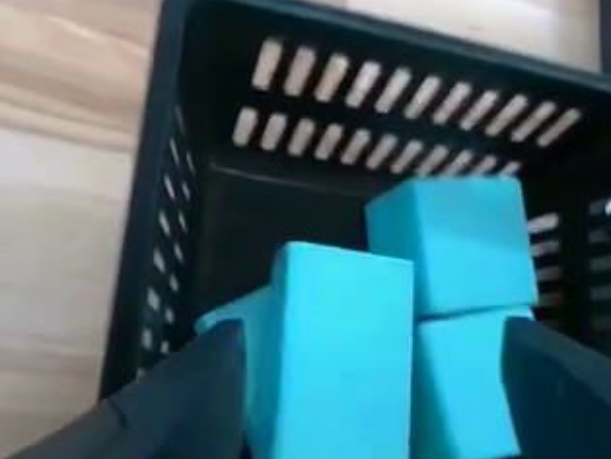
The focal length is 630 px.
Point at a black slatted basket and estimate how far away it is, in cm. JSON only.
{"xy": [316, 102], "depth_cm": 14.1}
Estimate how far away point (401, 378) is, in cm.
12.4
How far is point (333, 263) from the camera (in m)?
0.124
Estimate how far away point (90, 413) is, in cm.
7.0
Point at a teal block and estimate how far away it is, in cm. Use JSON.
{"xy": [446, 224], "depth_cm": 14.1}
